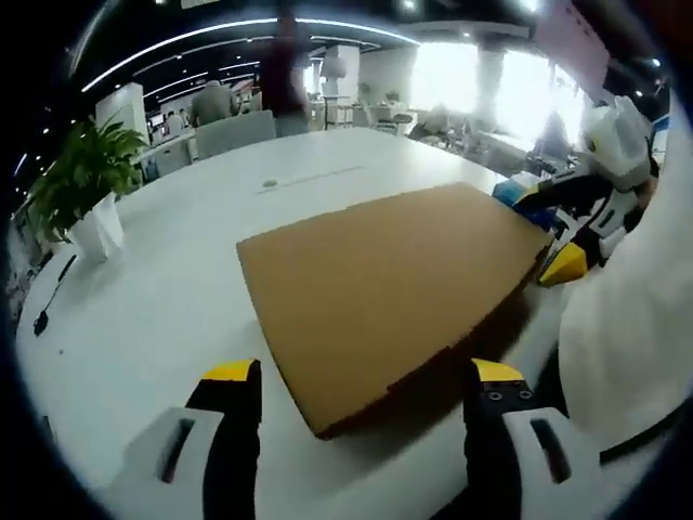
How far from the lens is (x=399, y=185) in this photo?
0.488m

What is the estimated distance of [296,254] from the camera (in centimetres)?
16.5

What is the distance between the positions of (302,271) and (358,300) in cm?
4.5

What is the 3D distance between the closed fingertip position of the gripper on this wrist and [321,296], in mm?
40

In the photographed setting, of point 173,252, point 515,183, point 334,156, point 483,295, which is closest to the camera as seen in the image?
point 483,295

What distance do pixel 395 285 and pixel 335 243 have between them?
2.33 inches

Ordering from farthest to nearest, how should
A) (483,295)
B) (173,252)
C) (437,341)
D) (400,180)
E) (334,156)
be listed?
(334,156), (400,180), (173,252), (483,295), (437,341)

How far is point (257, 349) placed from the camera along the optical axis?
0.203 meters

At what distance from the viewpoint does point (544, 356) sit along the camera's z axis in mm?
186

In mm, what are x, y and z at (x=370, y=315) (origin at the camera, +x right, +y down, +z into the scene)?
(8, 29, 128)

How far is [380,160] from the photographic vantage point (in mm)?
627

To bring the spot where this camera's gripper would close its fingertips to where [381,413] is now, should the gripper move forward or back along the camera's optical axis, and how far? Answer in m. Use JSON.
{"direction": "forward", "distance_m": 0.039}

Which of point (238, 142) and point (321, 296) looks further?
point (238, 142)

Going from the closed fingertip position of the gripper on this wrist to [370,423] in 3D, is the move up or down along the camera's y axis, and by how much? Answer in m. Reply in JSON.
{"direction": "down", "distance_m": 0.080}

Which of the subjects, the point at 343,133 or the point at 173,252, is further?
the point at 343,133

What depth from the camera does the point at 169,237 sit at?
1.119 ft

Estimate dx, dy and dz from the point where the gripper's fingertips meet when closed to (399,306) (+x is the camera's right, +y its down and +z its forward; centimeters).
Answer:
(2.7, -2.6, 0.8)

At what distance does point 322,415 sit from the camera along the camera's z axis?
8.4 cm

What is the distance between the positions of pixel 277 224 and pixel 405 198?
225 millimetres

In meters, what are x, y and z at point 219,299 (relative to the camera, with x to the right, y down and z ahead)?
(-0.171, 0.043, 0.245)

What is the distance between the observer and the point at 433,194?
0.245 meters

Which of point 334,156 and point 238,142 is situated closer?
point 334,156

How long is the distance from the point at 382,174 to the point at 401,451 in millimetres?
544

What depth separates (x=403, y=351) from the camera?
11.0 centimetres

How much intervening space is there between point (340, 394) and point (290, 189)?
1.502ft

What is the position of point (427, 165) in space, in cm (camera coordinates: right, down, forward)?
(21.0, -29.9, 62.5)

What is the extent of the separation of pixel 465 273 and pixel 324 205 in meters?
0.316
